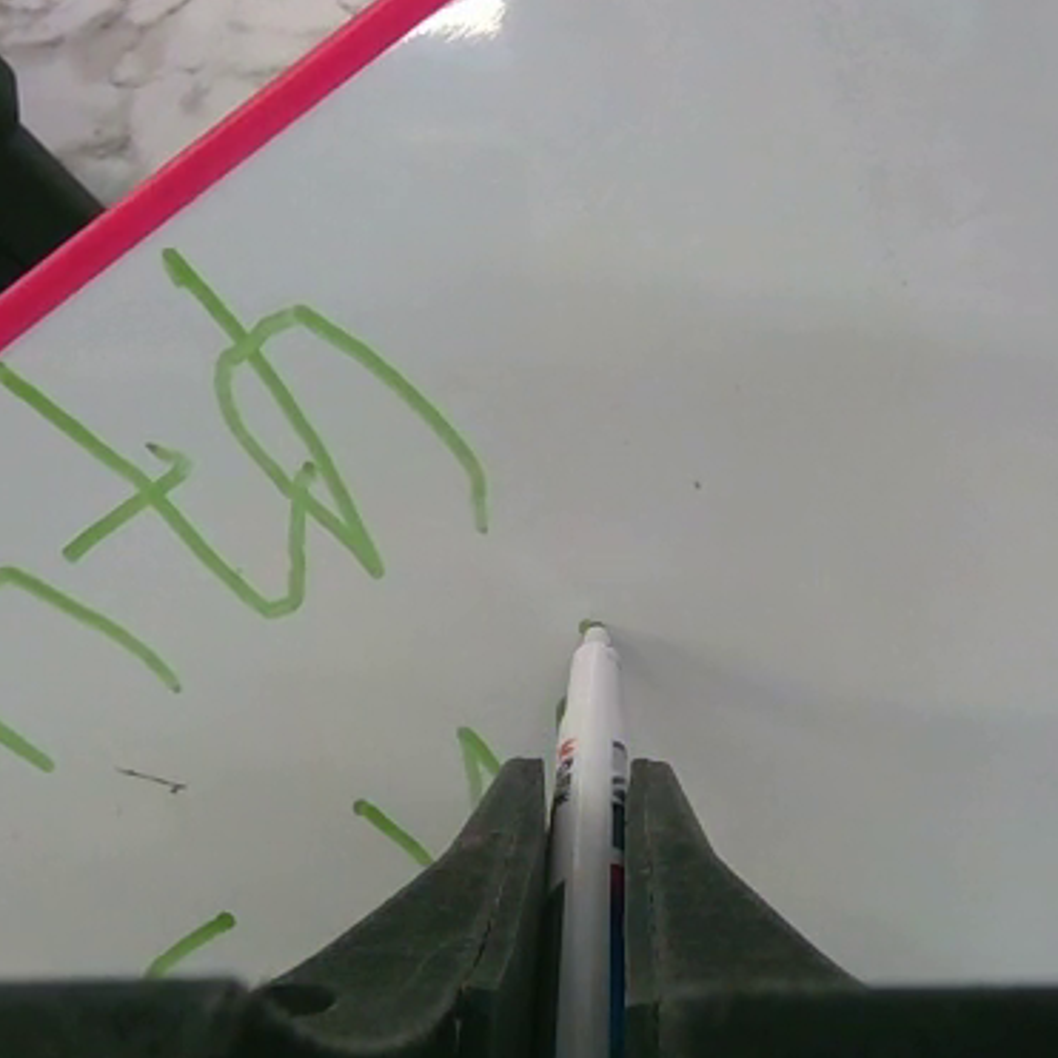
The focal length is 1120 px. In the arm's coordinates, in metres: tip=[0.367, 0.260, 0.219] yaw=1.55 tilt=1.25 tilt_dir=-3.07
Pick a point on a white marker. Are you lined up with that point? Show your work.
White marker: pixel (594, 762)
Where the gripper would land, going straight down: (598, 790)
Error right in the image ≈ 0.001 m
Error up in the image ≈ 0.003 m
Image right, in the arm's axes = (cos(yaw), sin(yaw)) = (cos(1.55), sin(1.55)) = (0.021, 1.000)
Image up, in the arm's axes = (-sin(yaw), cos(yaw)) = (-1.000, 0.021)
Move = error right * image right + error up * image up = 0.001 * (0.021, 1.000) + 0.003 * (-1.000, 0.021) = (-0.003, 0.001) m
New position = tip + move = (0.367, 0.260) + (-0.003, 0.001) = (0.364, 0.261) m
Distance to move = sqrt((-0.003)^2 + 0.001^2) = 0.003 m
Lined up (within 0.02 m)? 0.003 < 0.02, so yes
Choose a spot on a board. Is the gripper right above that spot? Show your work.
Board: pixel (951, 343)
Where the gripper would land, going straight down: (598, 790)
Error right in the image ≈ 0.052 m
Error up in the image ≈ 0.074 m
Image right, in the arm's axes = (cos(yaw), sin(yaw)) = (cos(1.55), sin(1.55)) = (0.021, 1.000)
Image up, in the arm's axes = (-sin(yaw), cos(yaw)) = (-1.000, 0.021)
Move = error right * image right + error up * image up = 0.052 * (0.021, 1.000) + 0.074 * (-1.000, 0.021) = (-0.073, 0.054) m
New position = tip + move = (0.367, 0.260) + (-0.073, 0.054) = (0.294, 0.314) m
Distance to move = sqrt((-0.073)^2 + 0.054^2) = 0.091 m
Lined up (within 0.02 m)? 0.091 >= 0.02, so no
